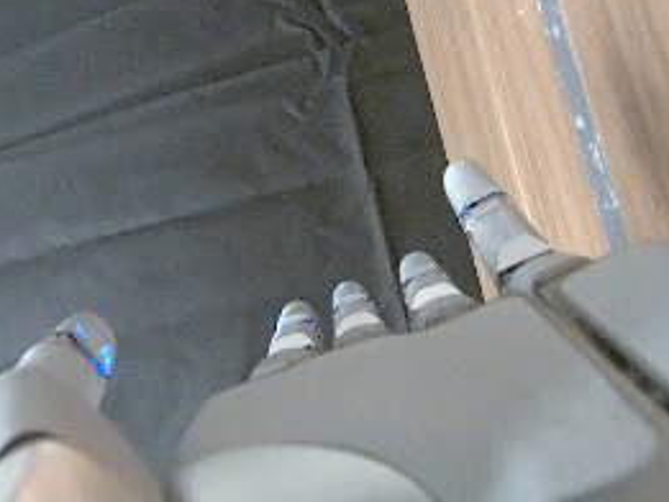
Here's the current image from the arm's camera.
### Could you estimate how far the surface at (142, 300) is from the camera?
The camera is 49.7 cm from the surface at (142, 300).

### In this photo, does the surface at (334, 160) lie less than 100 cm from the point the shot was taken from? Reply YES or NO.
YES

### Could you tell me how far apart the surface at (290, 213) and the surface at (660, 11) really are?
Roughly 34.9 cm.

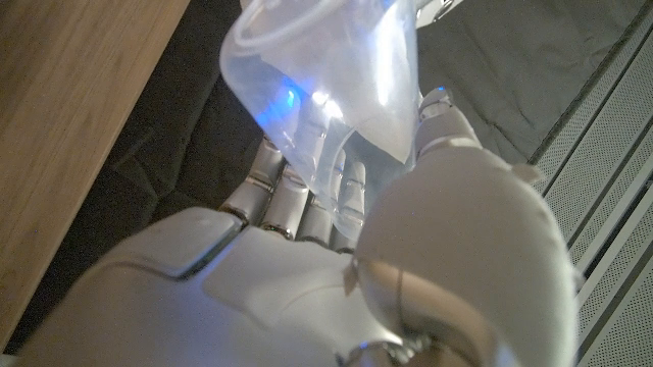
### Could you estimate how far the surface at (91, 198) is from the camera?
The camera is 39.3 cm from the surface at (91, 198).

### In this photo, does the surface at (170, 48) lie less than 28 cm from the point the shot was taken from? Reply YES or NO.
NO

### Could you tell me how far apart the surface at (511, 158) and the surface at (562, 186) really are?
Roughly 16.3 cm.

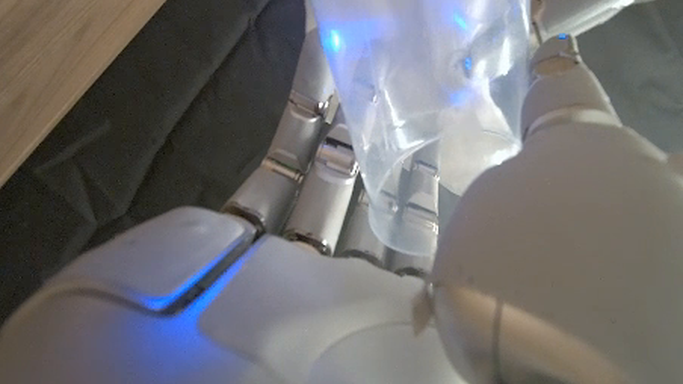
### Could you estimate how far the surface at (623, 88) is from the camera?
The camera is 54.4 cm from the surface at (623, 88).

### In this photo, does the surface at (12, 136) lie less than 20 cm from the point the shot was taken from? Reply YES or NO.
NO

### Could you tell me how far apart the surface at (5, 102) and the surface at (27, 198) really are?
Roughly 15.9 cm.

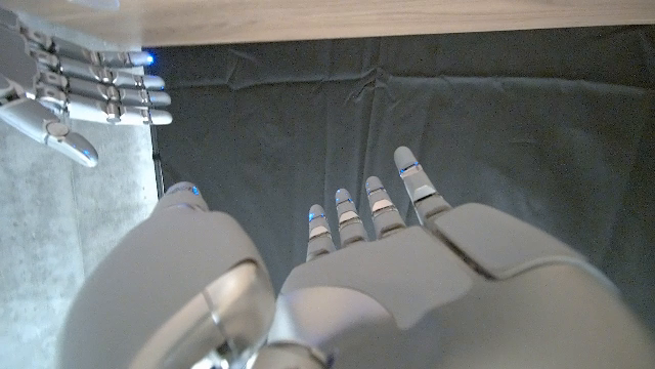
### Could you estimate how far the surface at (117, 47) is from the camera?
The camera is 74.4 cm from the surface at (117, 47).

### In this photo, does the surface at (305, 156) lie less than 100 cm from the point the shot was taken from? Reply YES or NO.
YES

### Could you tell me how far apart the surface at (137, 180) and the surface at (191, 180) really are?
Roughly 22.8 cm.

